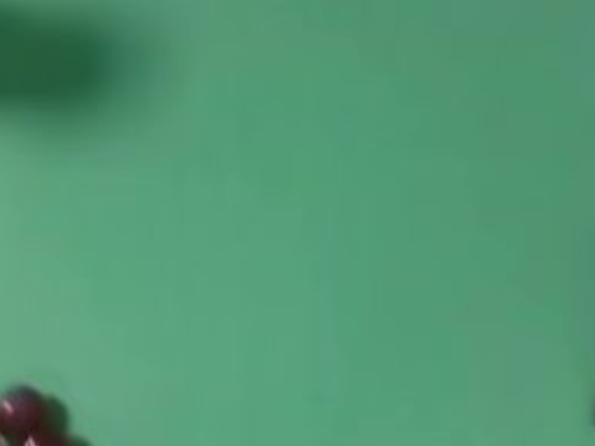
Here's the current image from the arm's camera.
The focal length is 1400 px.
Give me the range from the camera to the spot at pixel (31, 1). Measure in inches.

The spot at pixel (31, 1) is at a depth of 22.4 inches.

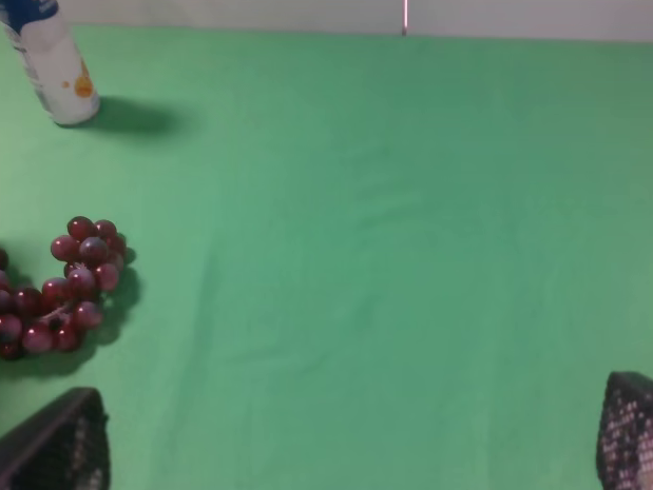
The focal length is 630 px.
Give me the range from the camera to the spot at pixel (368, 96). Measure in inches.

The spot at pixel (368, 96) is at a depth of 23.2 inches.

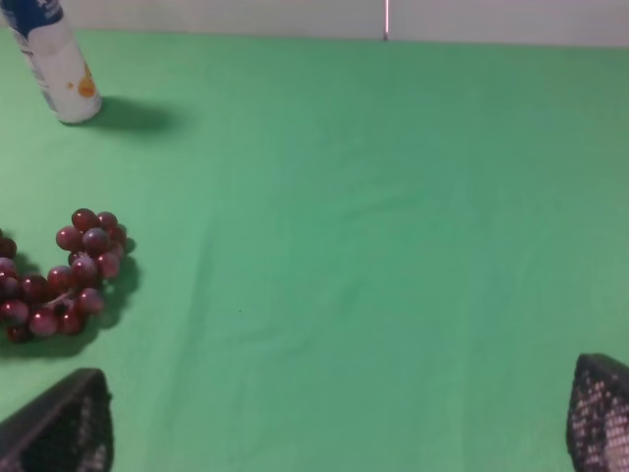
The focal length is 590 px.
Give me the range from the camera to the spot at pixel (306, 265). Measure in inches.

The spot at pixel (306, 265) is at a depth of 17.6 inches.

